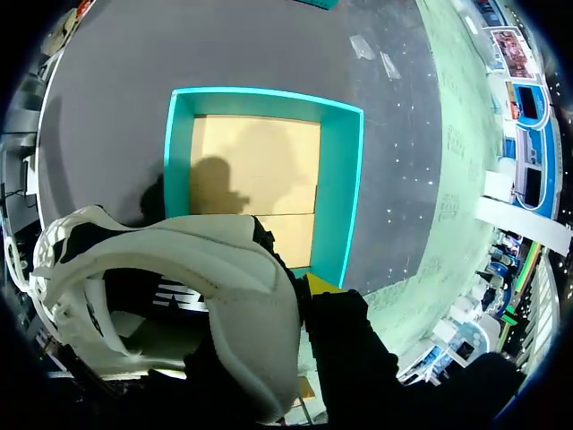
Question: What's the camera depth reading for the shoebox located at column 345, row 188? Report lengths in millimetres.
Answer: about 332 millimeters

Question: What's the z-distance of the spot at pixel column 415, row 279 from the camera? Report lengths in millimetres.
Answer: about 2003 millimeters

Question: How much farther from the camera is the spot at pixel column 412, row 122 than the spot at pixel column 344, row 59? Report lengths in millimetres.
Answer: about 113 millimeters

Question: Is the spot at pixel column 261, row 150 more than 700 millimeters from where the picture was taken?
Answer: no

Question: What depth would a depth sensor at the camera report for the spot at pixel column 383, row 57? Report lengths in millimetres.
Answer: about 408 millimeters

Question: Say the depth of the spot at pixel column 409, row 292. Report lengths in millimetres.
Answer: about 2052 millimeters

